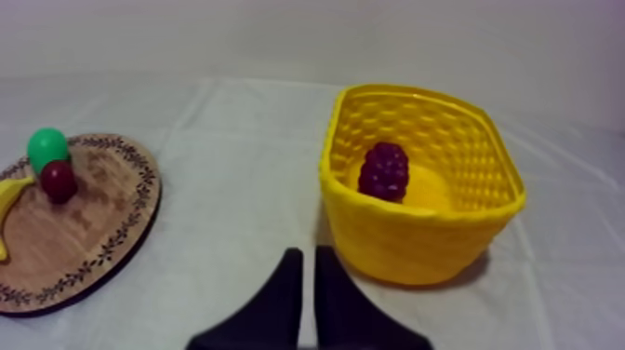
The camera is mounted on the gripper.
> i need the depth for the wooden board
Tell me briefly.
The wooden board has a depth from the camera of 33.0cm.
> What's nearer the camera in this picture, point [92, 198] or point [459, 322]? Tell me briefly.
Out of point [92, 198] and point [459, 322], closest to the camera is point [459, 322].
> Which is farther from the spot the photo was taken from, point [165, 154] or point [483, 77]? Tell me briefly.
Ranking point [165, 154] and point [483, 77] by depth, the farther comes out as point [483, 77].
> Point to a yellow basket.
[419, 237]
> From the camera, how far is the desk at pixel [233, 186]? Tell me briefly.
The desk at pixel [233, 186] is at a depth of 42.1cm.
